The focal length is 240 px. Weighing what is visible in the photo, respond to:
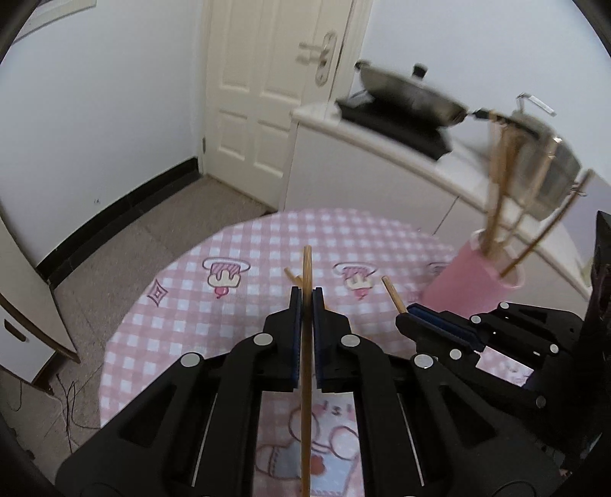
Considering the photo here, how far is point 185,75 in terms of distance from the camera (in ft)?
3.379

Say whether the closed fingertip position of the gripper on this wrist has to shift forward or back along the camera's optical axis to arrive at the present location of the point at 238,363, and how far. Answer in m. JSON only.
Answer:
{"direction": "back", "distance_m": 0.065}

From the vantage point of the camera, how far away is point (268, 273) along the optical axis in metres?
0.257

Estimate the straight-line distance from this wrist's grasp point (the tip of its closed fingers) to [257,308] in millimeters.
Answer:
113

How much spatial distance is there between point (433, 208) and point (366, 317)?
0.321 meters

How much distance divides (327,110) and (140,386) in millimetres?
646

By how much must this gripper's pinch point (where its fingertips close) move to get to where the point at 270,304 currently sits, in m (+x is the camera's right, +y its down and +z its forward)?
(-0.038, 0.035, 0.100)

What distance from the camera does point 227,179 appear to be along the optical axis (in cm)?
150.0

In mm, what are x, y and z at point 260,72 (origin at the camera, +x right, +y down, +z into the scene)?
(-230, -799, 934)

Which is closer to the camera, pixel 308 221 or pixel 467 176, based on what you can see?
pixel 308 221

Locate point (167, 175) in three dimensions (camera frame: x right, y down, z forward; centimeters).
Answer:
(-93.8, -40.6, 135.3)

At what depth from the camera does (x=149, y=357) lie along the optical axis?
0.160 metres

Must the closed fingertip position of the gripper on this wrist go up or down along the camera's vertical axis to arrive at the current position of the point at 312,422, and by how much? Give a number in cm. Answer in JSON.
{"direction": "down", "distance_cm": 12.2}

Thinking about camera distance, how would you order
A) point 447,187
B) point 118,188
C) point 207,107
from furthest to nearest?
point 207,107 → point 118,188 → point 447,187

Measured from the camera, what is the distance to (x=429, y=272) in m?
0.301

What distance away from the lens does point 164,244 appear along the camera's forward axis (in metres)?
1.080

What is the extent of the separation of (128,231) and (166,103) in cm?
78.5

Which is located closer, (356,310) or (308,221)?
(356,310)

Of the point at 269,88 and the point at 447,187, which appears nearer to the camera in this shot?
the point at 447,187

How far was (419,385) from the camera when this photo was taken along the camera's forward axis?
0.181 ft

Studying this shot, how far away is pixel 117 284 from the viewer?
0.851 metres

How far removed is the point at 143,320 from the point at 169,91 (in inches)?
55.28

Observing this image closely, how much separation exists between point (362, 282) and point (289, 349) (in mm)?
206

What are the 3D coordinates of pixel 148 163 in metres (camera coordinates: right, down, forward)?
(-0.988, -0.451, 1.175)

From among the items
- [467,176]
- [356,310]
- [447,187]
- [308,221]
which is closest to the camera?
[356,310]

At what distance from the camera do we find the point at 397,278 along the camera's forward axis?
28.3 cm

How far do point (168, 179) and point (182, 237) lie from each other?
53.6cm
